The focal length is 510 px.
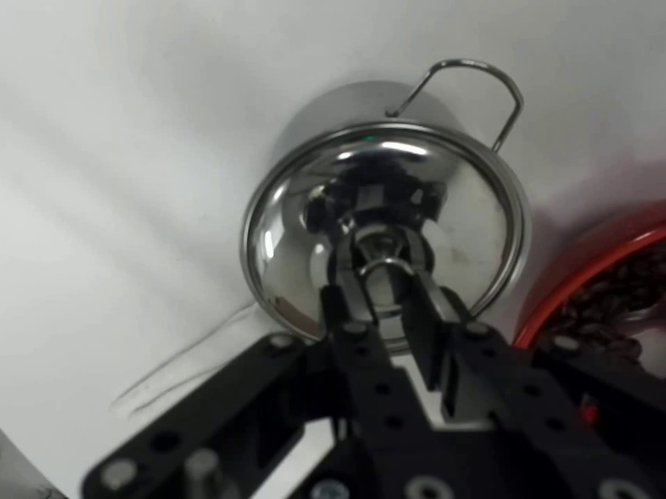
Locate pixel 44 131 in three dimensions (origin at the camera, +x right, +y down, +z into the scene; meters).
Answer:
(-0.131, -0.054, 0.220)

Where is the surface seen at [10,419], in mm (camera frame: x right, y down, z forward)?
(-215, 114, 323)

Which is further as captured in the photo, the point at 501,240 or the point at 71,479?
the point at 71,479

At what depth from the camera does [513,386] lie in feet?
0.341

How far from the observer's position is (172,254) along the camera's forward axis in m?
0.254

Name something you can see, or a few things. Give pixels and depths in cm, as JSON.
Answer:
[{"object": "lid", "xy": [470, 229], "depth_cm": 19.1}, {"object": "bowl", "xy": [574, 278], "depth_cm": 19.6}]

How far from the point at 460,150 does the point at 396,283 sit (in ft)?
0.168

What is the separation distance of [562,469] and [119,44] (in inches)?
8.18

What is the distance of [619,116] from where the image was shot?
22.0 cm

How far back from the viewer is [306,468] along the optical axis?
0.321 m

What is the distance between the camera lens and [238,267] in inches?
10.16

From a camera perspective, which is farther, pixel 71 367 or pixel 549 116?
pixel 71 367

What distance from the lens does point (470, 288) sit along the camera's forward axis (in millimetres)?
200

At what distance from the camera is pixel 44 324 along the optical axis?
0.280 metres

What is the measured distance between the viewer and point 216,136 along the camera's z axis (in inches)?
8.73

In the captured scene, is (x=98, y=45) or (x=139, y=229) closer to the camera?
(x=98, y=45)

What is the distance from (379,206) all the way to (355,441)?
10.3cm

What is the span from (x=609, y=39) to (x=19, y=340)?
33.0 centimetres
